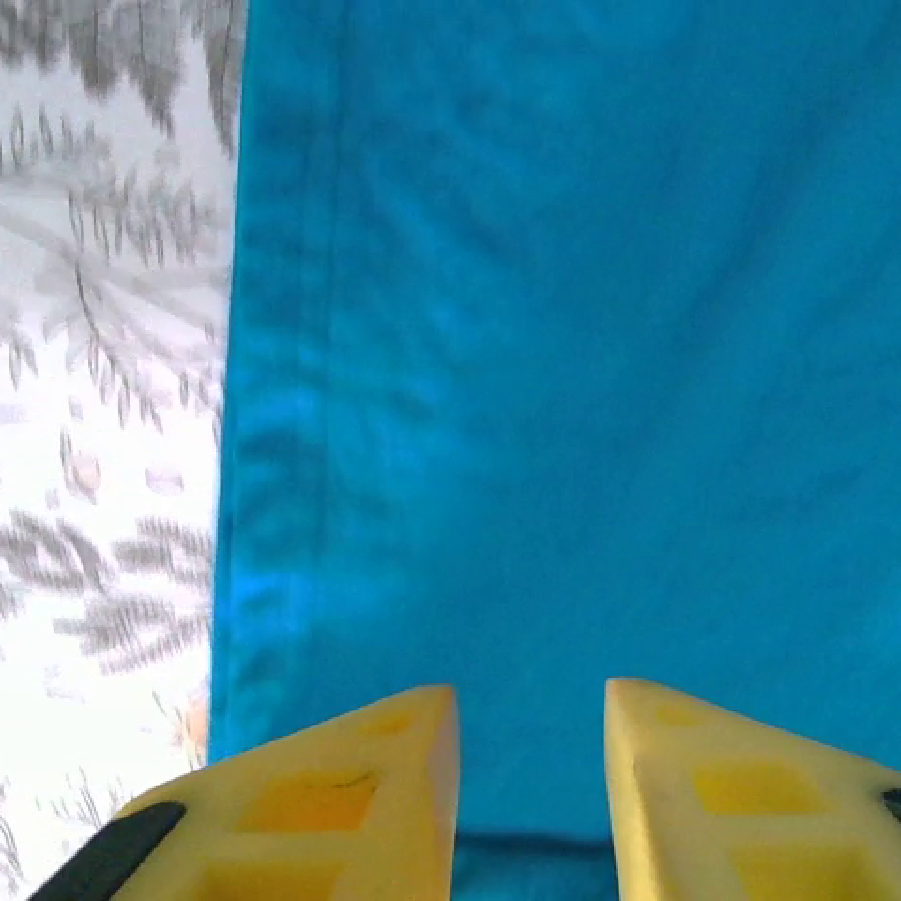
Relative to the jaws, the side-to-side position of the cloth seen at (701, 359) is forty-four millimetres right.
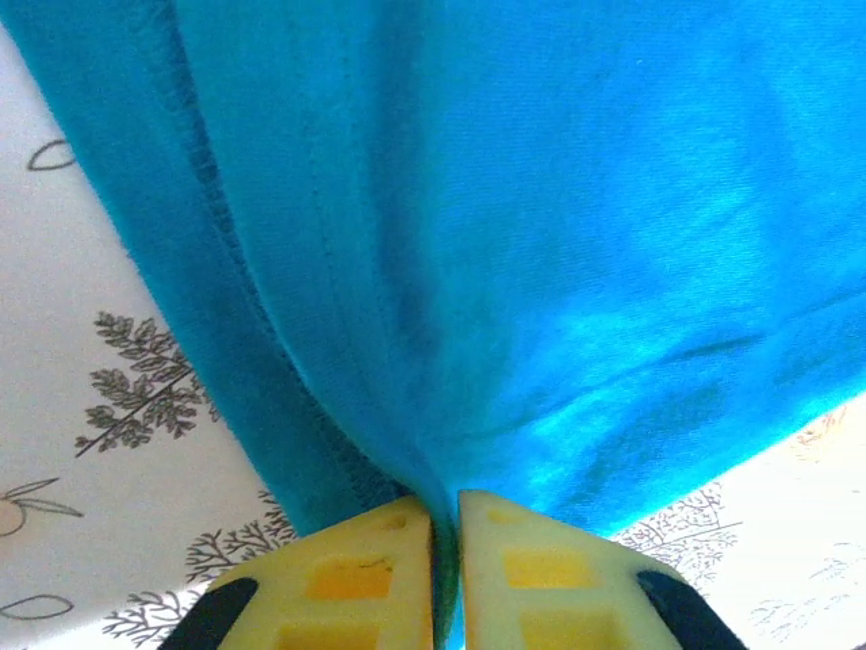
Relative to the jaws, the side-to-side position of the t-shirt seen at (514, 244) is twelve millimetres right.
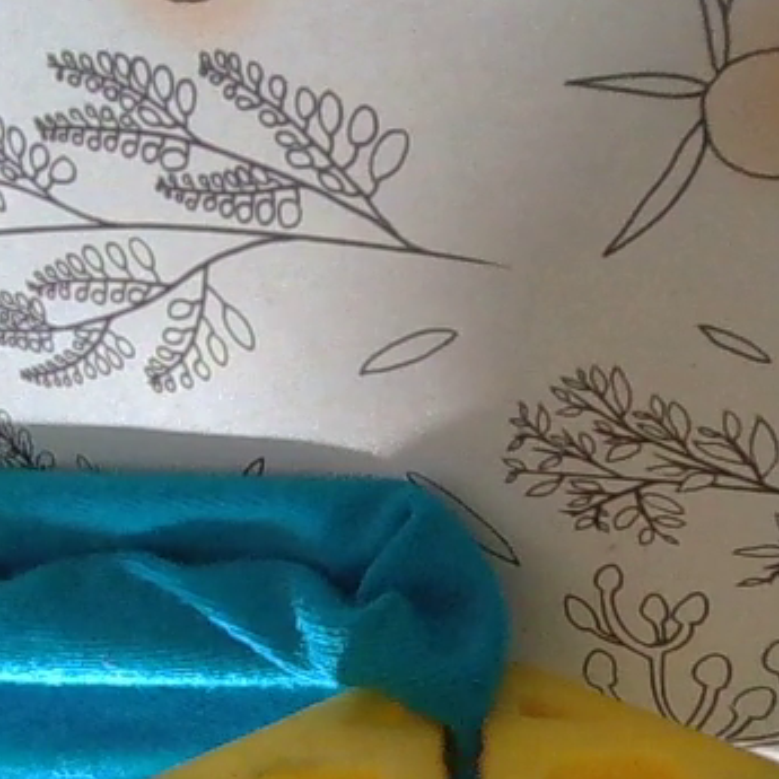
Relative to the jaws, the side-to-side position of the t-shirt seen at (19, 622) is forty-nine millimetres left.
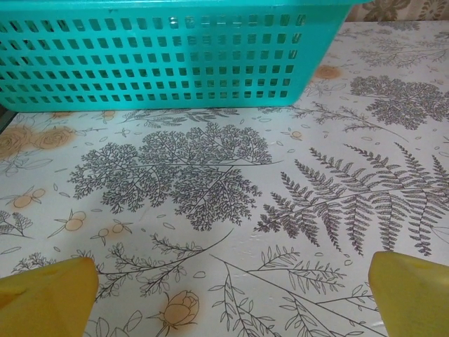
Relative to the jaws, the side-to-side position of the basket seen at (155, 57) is fifty-seven millimetres left.
